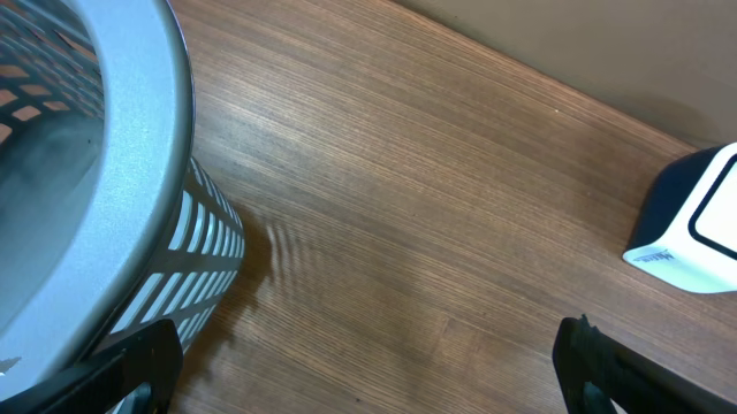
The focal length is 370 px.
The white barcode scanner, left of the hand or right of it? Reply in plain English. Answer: With the gripper as reference, the white barcode scanner sits to the right.
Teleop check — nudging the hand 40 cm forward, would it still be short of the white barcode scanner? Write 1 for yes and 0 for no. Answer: 0
